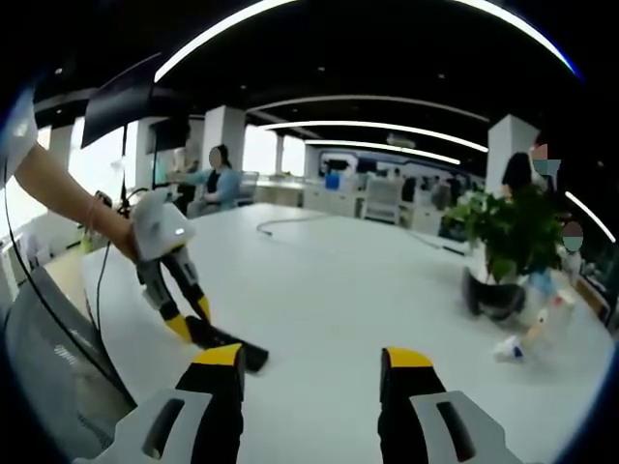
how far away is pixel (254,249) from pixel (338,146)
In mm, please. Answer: 5090 millimetres
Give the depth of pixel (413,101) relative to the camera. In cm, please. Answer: 241 centimetres
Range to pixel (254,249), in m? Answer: 0.60 metres
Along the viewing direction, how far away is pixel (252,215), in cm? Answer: 103 centimetres
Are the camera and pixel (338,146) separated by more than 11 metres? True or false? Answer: false
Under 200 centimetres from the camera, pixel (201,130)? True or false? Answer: false
